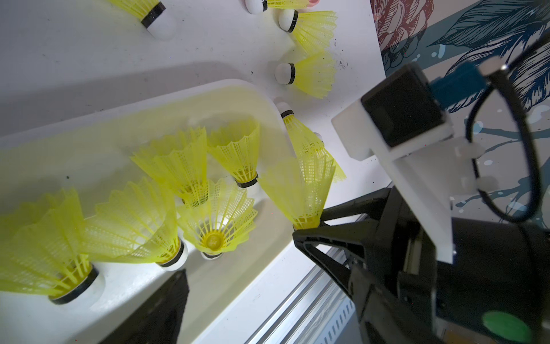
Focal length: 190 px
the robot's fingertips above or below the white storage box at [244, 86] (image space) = below
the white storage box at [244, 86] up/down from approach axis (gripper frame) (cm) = up by 7.1
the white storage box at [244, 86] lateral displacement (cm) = left by 2.5
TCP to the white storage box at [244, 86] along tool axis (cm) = 12.2
